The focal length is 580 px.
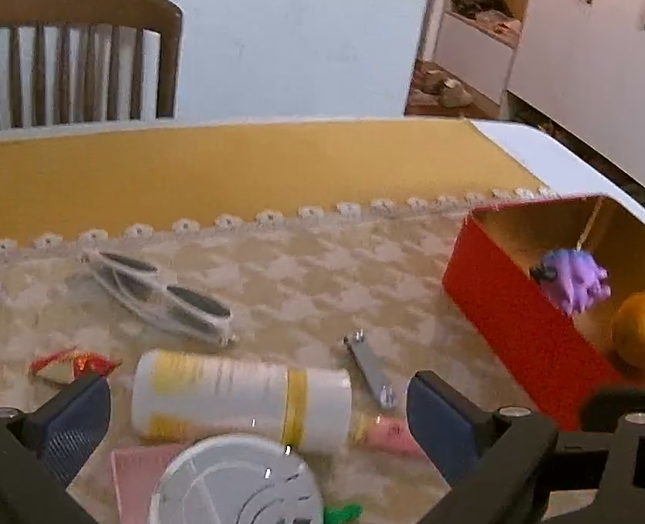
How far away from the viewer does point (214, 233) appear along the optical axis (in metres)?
0.43

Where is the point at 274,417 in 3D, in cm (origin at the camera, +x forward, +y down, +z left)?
(26.5, 7.3, 2.2)

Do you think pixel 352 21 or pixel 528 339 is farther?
pixel 352 21

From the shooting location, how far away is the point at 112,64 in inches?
39.91

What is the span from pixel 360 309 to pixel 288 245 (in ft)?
0.27

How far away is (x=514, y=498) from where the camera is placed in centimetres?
7.5

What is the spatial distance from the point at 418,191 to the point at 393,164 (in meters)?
0.05

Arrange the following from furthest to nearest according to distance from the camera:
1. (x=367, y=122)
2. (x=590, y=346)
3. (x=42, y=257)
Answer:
(x=367, y=122), (x=42, y=257), (x=590, y=346)

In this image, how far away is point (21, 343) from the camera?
0.31m

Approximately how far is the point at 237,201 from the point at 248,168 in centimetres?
5.4

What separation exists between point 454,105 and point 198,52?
1.94 m

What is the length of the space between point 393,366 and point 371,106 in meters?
1.22

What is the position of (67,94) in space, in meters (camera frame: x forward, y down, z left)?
(1.062, -0.343, 0.516)

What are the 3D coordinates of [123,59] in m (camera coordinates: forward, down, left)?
(1.032, -0.398, 0.383)

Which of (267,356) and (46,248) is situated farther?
(46,248)

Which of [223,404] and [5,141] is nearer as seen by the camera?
[223,404]

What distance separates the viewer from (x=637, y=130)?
2.03m

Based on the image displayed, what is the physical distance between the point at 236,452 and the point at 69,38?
102.9 cm

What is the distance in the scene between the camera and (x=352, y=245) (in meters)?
0.45

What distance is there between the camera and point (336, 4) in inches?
49.33

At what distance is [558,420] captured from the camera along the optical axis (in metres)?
0.33

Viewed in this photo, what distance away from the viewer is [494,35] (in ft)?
8.76

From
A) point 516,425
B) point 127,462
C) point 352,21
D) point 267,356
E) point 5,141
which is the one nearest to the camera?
point 516,425
